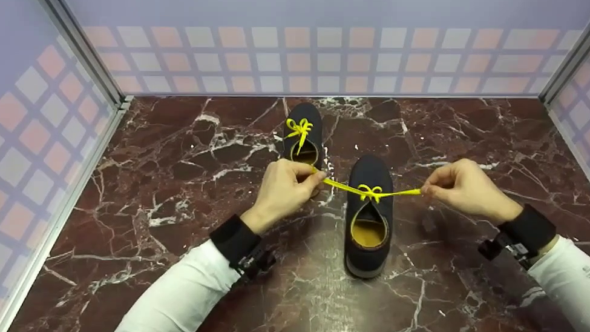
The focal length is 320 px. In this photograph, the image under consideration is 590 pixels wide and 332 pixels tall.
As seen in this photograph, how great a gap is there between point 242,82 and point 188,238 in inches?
17.53

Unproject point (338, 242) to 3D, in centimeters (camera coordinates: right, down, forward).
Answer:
(8.4, 14.7, 60.9)

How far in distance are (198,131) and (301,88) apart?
294 millimetres

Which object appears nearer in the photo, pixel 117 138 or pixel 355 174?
pixel 355 174

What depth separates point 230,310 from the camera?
1.802 ft

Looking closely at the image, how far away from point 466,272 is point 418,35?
54.4 cm

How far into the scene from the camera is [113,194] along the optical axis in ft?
2.317

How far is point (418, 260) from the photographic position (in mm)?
576

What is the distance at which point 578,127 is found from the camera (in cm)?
74.8

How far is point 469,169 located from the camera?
49.9 cm

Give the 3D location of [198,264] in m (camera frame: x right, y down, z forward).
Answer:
(-0.133, 0.138, 0.462)

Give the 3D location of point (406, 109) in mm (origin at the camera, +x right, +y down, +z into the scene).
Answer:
(294, -149, 812)

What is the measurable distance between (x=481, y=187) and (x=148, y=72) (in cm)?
84.0

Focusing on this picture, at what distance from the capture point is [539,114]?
77.5 centimetres

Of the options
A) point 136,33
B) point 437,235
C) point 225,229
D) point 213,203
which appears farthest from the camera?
point 136,33

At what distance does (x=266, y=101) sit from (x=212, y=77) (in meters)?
0.159

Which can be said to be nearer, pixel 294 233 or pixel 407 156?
pixel 294 233

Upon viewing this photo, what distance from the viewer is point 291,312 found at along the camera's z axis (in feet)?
1.769

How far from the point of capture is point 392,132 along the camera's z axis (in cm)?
76.8

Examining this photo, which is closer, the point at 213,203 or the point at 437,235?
the point at 437,235

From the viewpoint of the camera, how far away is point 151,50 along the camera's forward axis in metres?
0.821

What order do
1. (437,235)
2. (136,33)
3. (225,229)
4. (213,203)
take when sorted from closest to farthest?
(225,229) → (437,235) → (213,203) → (136,33)

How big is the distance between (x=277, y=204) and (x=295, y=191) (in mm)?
35
